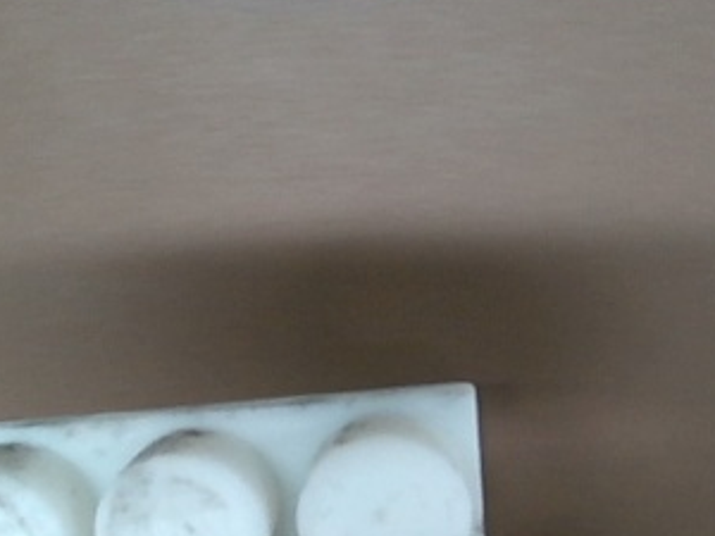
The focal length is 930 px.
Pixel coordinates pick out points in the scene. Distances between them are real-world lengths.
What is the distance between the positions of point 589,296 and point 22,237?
94 mm

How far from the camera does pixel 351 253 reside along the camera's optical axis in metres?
0.153

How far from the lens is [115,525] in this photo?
0.436 ft

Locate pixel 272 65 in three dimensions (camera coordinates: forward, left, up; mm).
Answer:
(150, 13, 31)

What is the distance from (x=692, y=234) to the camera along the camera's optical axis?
149mm

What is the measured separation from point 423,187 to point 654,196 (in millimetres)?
37

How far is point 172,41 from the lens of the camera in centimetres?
15.1

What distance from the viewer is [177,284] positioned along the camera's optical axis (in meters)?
0.154

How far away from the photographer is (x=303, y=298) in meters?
0.154

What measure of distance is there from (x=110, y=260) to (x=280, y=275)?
2.8 centimetres

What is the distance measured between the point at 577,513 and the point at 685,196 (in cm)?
5.6

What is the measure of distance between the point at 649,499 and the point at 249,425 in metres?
0.069

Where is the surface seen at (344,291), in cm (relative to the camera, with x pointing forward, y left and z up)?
(15.3, 0.2, -0.4)

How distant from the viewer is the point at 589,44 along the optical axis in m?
0.148

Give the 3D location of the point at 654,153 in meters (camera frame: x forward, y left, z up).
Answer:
(0.149, -0.047, 0.018)

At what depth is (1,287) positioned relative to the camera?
156mm

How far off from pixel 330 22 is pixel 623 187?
5.3cm

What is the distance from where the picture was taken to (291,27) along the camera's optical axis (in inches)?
5.88
